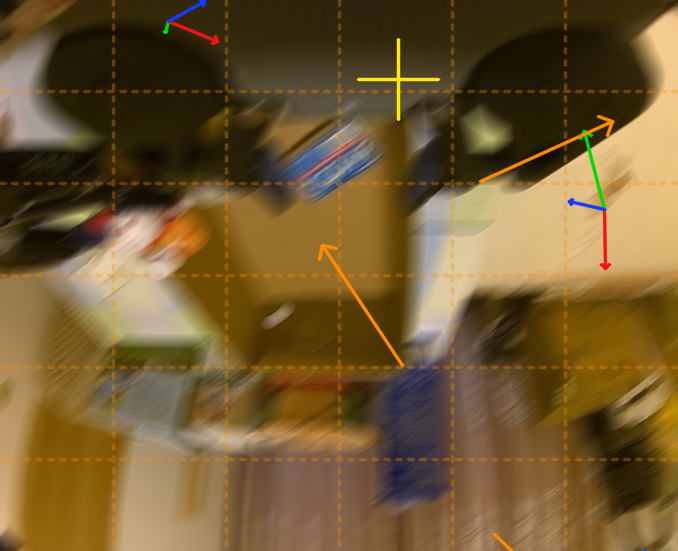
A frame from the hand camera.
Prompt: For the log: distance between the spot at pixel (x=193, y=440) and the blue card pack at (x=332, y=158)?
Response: The segment joining the spot at pixel (x=193, y=440) and the blue card pack at (x=332, y=158) has a length of 55.5 centimetres.

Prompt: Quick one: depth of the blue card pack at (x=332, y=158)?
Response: The blue card pack at (x=332, y=158) lies at roughly 27.0 centimetres from the camera.

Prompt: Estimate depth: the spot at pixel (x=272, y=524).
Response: Seen from the camera, the spot at pixel (x=272, y=524) lies at a depth of 109.6 centimetres.

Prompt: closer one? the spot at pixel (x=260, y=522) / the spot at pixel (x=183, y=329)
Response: Of the two, the spot at pixel (x=260, y=522) and the spot at pixel (x=183, y=329), the one nearest the camera is the spot at pixel (x=183, y=329).

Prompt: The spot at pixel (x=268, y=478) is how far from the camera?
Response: Relative to the camera, the spot at pixel (x=268, y=478) sits at a depth of 127.4 centimetres.

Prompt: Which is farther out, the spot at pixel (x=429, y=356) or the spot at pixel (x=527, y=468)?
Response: Between the spot at pixel (x=429, y=356) and the spot at pixel (x=527, y=468), the greater distance from the camera belongs to the spot at pixel (x=527, y=468).

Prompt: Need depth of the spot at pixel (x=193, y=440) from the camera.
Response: Seen from the camera, the spot at pixel (x=193, y=440) lies at a depth of 50.5 centimetres.

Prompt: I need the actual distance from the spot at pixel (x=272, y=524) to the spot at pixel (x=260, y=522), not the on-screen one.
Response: The straight-line distance between the spot at pixel (x=272, y=524) and the spot at pixel (x=260, y=522) is 7.4 centimetres.

